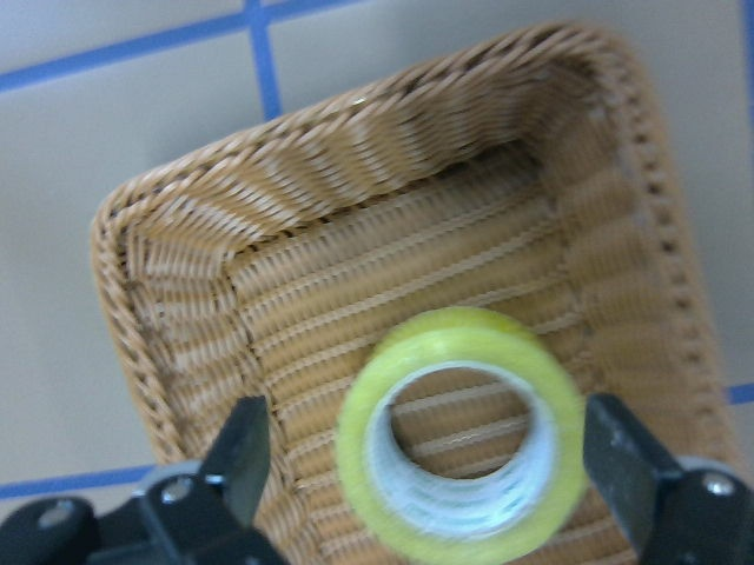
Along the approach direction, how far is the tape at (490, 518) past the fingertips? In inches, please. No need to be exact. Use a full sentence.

To be level with the tape at (490, 518), the gripper must still advance 3 inches.

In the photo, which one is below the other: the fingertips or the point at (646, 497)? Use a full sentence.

The point at (646, 497) appears below the fingertips in the photo.

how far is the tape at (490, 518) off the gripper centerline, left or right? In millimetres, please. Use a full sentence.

The lateral move that lines the hand up with the tape at (490, 518) is 35 millimetres to the right.

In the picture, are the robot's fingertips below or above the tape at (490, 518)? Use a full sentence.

In the picture, the robot's fingertips are above the tape at (490, 518).

